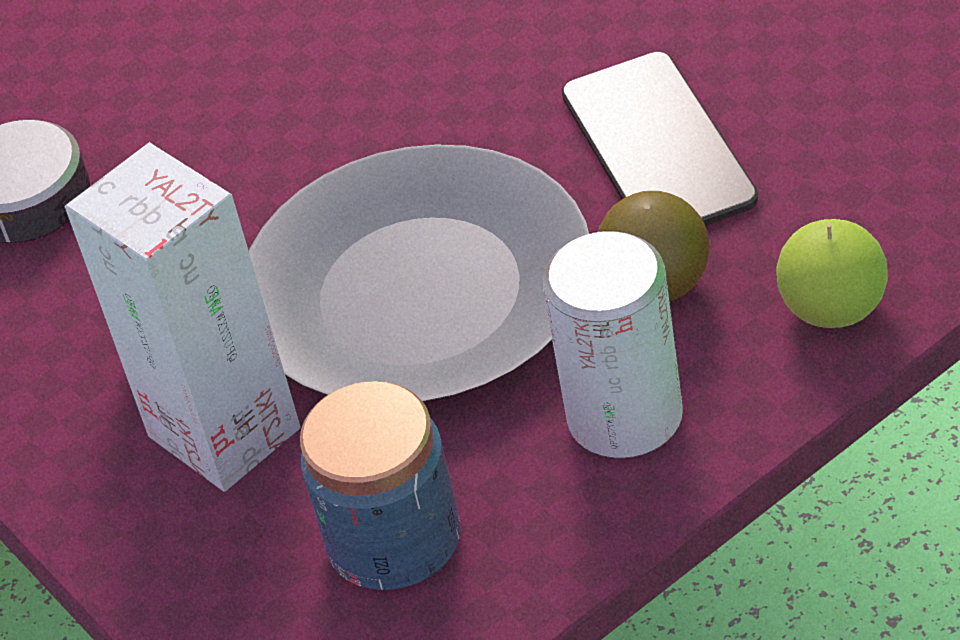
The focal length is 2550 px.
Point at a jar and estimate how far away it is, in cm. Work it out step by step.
Position in the image: (379, 485)
Edges: (350, 385), (410, 584)
Size in pixels = √((410 - 350)² + (584 - 385)²) = 208 px
Actual size ≈ 11.4 cm
Depth = focal length × actual size / size in pixels = 2550 × 11.4 / 208 = 139.8 cm
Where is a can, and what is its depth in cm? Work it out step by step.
Position in the image: (614, 343)
Edges: (555, 355), (673, 335)
Size in pixels = √((673 - 555)² + (355 - 335)²) = 120 px
Actual size ≈ 6.5 cm
Depth = focal length × actual size / size in pixels = 2550 × 6.5 / 120 = 138.1 cm
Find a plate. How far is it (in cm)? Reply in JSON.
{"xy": [414, 269], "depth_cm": 155.5}
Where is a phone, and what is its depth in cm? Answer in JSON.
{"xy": [658, 136], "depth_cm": 159.8}
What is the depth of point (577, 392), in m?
1.40
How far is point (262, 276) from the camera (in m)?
1.55
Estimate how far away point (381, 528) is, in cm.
135.0
